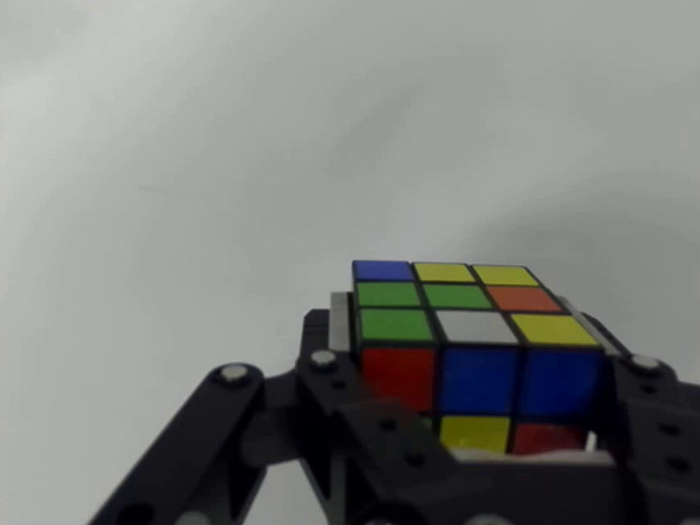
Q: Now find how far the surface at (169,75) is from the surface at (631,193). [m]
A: 0.178
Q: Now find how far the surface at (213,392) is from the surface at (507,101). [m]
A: 0.153
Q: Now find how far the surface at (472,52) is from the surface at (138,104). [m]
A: 0.122
